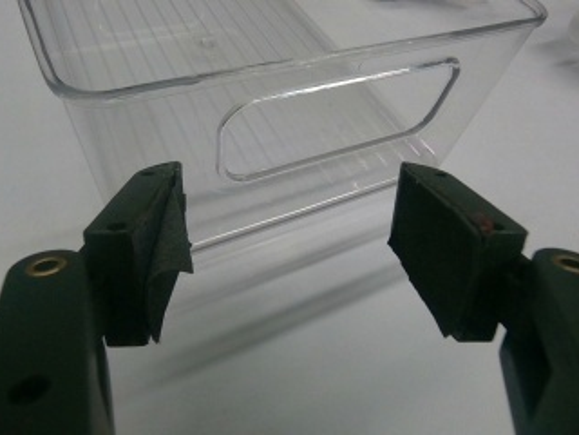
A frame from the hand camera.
**what depth is pixel (478, 120) at**
232 mm or so.

**farther from camera: pixel (122, 67) or pixel (418, 51)?**
Probably pixel (122, 67).

**is pixel (152, 127) closer than 200 mm to the camera
Reply YES or NO.**
YES

